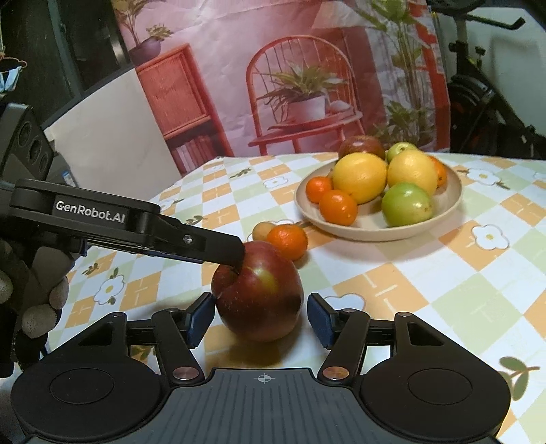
[request] Suppose a robot must pull the fruit plate at column 448, row 198, not push it, so it ends up further off-centre in the image. Which side of the fruit plate at column 448, row 198 should the gripper hold, right or left?
[reply] right
[request] Facing the same way as the lens, would the fruit plate at column 448, row 198 be off to your right or left?
[reply] right
